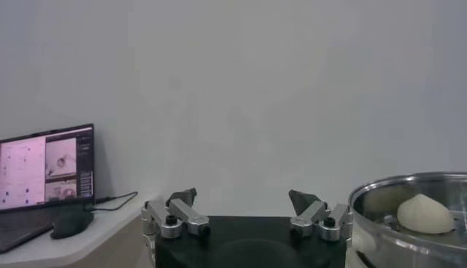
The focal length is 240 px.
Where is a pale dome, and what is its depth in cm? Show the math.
Position in the image: (424, 214)
Opposite edges: (418, 232), (434, 200)
Size in the image = sqrt((434 - 418)**2 + (232 - 200)**2) = 36 px
Real size ~ 6.2 cm
Depth = focal length * real size / size in the image = 240 * 6.2 / 36 = 41.3 cm
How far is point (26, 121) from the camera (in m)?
0.826
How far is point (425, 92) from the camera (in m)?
0.620
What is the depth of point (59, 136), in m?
0.764
